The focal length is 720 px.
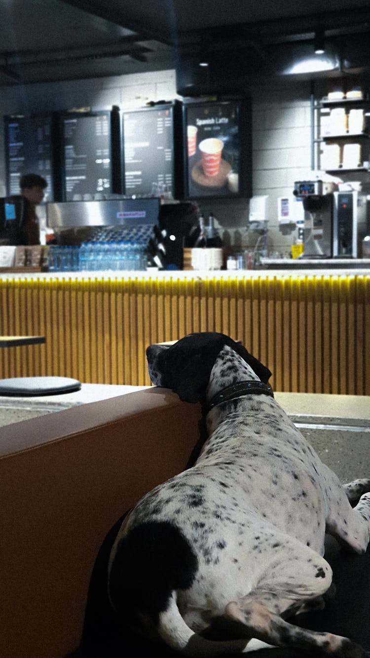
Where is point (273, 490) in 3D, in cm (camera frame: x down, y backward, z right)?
(39, -174, 21)

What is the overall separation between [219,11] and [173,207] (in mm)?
2447

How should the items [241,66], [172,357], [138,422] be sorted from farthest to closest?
[241,66]
[172,357]
[138,422]

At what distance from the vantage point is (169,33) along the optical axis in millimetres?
8508

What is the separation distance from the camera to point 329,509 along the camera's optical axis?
1.94 metres

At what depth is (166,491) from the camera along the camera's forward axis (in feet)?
5.28

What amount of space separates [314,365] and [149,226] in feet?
6.67

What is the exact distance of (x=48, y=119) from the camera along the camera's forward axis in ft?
31.5

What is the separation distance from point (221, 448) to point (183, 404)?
288 mm

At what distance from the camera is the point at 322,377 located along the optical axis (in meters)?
5.87

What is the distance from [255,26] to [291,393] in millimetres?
5917

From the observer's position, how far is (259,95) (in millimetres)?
8758

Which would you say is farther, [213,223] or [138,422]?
[213,223]

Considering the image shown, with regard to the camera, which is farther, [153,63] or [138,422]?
[153,63]

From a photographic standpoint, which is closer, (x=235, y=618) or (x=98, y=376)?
(x=235, y=618)

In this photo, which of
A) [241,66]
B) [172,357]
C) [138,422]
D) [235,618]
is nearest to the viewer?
[235,618]

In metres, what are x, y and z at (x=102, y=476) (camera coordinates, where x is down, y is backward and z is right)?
(0.35, -1.73, -0.20)

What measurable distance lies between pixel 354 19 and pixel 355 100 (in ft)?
2.79

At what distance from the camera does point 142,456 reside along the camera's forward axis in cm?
191

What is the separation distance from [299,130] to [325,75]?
2.45 ft

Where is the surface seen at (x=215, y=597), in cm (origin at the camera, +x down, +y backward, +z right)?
(54, -146, 6)

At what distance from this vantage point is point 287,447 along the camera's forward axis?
1900 millimetres

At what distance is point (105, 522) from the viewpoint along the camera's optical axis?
1710 millimetres
